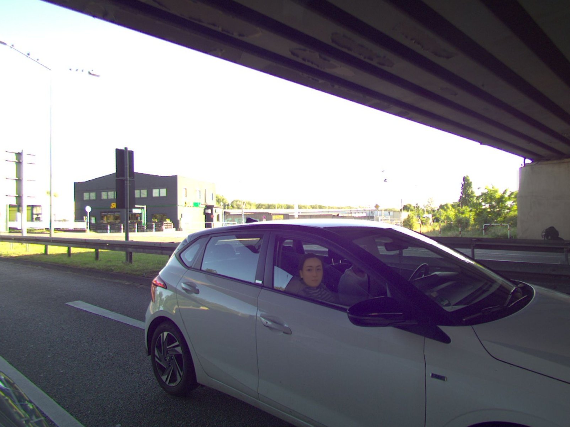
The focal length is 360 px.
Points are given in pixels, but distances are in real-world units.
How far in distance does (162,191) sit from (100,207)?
1070 centimetres

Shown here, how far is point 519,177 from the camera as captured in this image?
21.6m

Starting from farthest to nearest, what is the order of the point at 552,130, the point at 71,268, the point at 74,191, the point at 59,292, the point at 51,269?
the point at 74,191 > the point at 552,130 > the point at 51,269 > the point at 71,268 > the point at 59,292

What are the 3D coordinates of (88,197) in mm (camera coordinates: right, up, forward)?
(-28905, 2258, 52828)

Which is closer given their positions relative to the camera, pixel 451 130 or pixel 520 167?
pixel 451 130

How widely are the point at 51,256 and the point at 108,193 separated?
4169cm

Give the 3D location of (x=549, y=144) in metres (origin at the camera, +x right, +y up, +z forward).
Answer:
(12.95, 3.31, 17.20)

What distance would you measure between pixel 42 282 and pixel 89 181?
49.7 m

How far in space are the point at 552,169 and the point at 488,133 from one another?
6763mm

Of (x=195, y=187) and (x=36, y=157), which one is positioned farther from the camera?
(x=195, y=187)

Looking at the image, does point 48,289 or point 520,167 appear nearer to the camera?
point 48,289

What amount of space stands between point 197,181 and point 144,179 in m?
7.41

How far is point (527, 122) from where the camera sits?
13.6 metres

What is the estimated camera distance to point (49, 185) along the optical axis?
19.2 metres

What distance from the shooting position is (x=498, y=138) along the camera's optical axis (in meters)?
17.7

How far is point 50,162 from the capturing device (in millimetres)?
19343

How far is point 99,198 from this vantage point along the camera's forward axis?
2049 inches

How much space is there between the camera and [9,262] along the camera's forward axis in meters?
13.3

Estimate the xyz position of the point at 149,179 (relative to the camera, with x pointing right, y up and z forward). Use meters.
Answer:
(-18.63, 4.57, 49.14)

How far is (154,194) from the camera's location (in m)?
49.2

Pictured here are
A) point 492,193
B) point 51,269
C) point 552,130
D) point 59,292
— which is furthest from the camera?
point 492,193

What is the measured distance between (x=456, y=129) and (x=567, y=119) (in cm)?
500

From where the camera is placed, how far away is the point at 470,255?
2.59 metres
